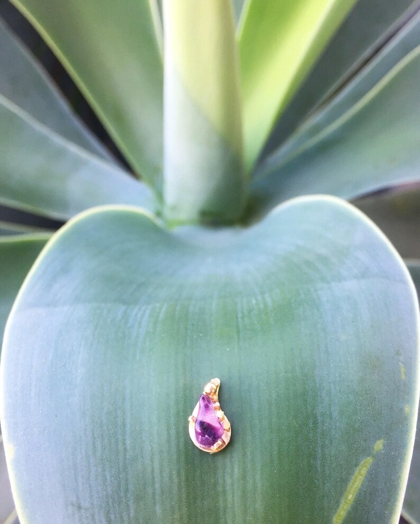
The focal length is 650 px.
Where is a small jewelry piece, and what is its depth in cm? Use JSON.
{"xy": [209, 421], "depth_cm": 18.9}
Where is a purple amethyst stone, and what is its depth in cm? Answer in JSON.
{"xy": [207, 423], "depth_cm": 18.8}
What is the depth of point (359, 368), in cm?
19.7
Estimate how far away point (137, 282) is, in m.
0.224
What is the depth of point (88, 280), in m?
0.221
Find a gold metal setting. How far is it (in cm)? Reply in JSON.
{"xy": [220, 415], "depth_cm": 19.2}
